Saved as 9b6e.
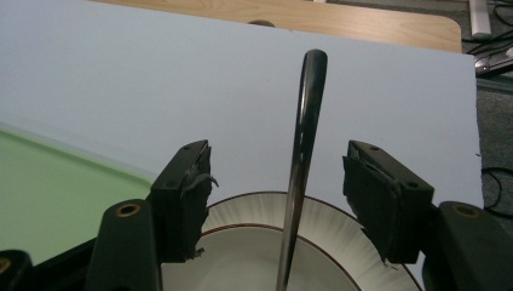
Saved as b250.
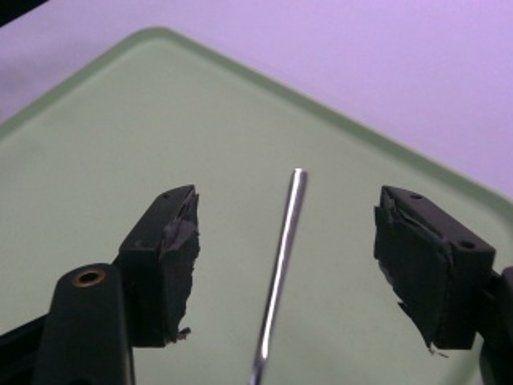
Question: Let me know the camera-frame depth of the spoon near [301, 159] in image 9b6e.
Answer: Roughly 11.2 cm from the viewpoint.

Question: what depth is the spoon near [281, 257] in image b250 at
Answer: Estimated at 21.2 cm.

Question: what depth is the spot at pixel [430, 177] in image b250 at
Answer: Around 21.8 cm.

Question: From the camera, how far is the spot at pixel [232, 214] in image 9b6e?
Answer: Somewhere near 17.8 cm.

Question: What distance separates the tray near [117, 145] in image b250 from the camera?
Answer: Maybe 28.5 cm.

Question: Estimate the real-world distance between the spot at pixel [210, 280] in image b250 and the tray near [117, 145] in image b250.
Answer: That's roughly 14.5 cm.

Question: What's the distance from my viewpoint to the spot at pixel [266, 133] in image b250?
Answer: Roughly 26.4 cm from the viewpoint.

